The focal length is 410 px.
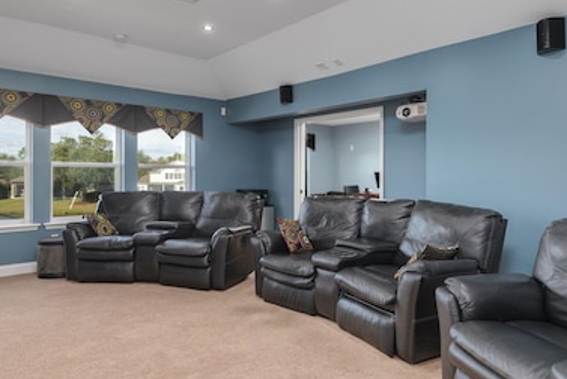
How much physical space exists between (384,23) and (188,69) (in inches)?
130

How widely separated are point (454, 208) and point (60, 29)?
478cm

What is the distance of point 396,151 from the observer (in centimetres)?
525

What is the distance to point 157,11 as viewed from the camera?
4.30 m

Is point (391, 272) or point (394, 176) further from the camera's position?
point (394, 176)

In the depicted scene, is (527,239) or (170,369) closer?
(170,369)

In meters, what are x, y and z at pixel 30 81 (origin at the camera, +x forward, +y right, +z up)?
(5.36, -3.19, 1.38)

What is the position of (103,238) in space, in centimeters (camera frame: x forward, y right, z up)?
(490, -206, -55)

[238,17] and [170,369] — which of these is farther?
[238,17]

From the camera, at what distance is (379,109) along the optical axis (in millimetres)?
5398

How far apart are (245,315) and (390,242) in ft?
4.74

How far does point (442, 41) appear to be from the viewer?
4.00 m

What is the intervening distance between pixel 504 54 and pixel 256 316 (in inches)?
127

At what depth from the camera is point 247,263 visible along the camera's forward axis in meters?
5.07

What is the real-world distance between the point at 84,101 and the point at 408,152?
4364 mm

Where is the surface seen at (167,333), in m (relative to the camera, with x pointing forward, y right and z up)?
(3.35, -0.90, -1.12)

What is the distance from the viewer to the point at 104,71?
5729 mm

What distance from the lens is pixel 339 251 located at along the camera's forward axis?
12.0 ft

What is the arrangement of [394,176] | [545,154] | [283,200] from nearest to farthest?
[545,154]
[394,176]
[283,200]

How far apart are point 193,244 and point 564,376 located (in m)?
3.75

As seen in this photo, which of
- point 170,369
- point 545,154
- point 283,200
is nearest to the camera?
point 170,369

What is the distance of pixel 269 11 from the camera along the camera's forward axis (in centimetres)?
426

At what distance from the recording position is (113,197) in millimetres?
5581
